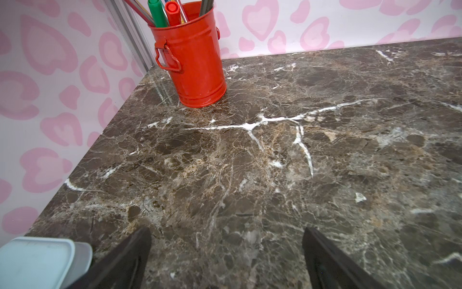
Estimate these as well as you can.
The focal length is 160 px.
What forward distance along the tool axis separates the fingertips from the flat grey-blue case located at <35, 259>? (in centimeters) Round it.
2

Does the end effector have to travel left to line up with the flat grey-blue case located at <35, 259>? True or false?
True.

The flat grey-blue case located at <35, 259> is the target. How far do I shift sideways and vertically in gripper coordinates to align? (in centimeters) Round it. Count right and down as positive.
[-17, 6]

